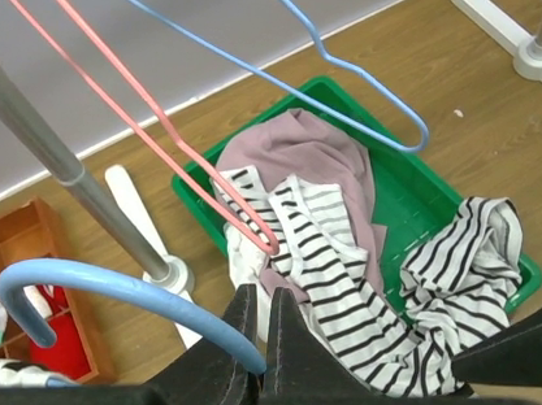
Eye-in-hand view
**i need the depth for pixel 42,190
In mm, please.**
739mm

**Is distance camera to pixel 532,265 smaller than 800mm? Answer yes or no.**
Yes

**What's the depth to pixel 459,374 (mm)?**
185mm

